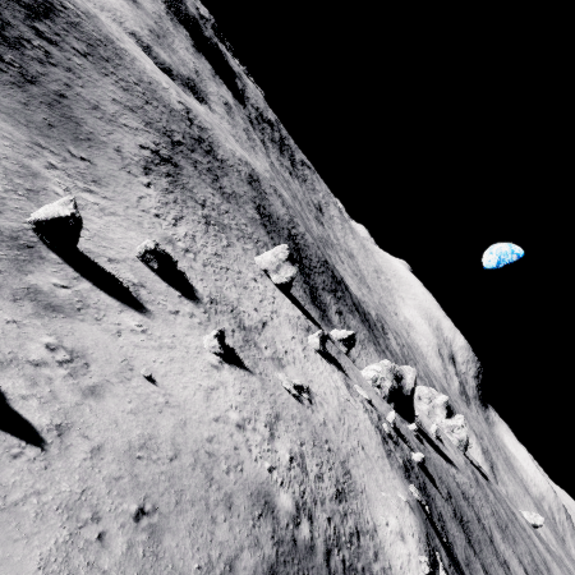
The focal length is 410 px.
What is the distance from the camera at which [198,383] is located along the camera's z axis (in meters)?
19.0

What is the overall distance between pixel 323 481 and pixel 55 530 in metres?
15.8

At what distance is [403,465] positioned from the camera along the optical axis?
127 ft

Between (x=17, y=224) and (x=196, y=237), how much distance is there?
82.8ft

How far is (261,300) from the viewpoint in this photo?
144 ft

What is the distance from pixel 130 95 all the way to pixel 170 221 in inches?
959

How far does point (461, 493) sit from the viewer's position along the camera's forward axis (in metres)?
62.2

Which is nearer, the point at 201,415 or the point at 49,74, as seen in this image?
the point at 201,415

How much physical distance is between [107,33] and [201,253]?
143 ft

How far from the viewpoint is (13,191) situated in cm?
2099

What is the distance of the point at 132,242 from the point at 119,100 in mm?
29272

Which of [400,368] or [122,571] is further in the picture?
[400,368]

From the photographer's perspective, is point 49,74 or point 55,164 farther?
point 49,74

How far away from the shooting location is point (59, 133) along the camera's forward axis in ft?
110

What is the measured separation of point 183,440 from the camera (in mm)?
13931

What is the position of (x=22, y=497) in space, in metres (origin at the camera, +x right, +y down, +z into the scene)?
(-5.22, 4.17, 7.93)

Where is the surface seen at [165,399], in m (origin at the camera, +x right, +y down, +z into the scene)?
(-4.63, 4.30, 15.41)

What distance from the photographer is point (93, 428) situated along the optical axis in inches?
433

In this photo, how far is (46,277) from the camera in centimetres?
1637

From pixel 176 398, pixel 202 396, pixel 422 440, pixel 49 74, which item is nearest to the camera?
pixel 176 398

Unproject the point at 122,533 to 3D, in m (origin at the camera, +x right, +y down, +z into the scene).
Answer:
(-3.75, 5.60, 9.03)

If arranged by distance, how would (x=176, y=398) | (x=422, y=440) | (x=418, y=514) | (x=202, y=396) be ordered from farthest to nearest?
(x=422, y=440)
(x=418, y=514)
(x=202, y=396)
(x=176, y=398)

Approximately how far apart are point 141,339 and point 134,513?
954 centimetres
